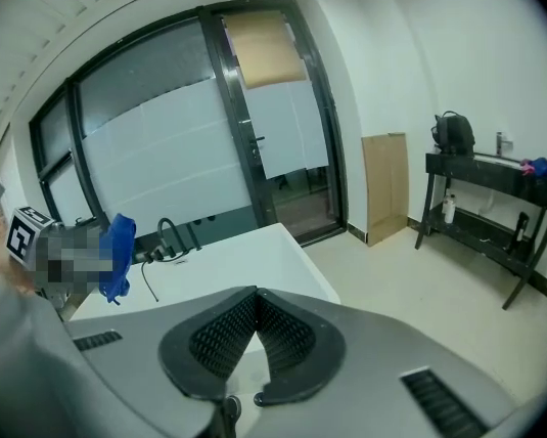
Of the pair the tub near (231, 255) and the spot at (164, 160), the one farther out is the spot at (164, 160).
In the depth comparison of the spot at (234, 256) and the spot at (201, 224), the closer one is the spot at (234, 256).
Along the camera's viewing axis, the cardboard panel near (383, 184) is 1161 millimeters out.
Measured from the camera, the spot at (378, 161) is 1078 millimeters away.
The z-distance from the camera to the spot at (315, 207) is 1499 millimeters.
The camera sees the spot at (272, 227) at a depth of 952 millimeters.
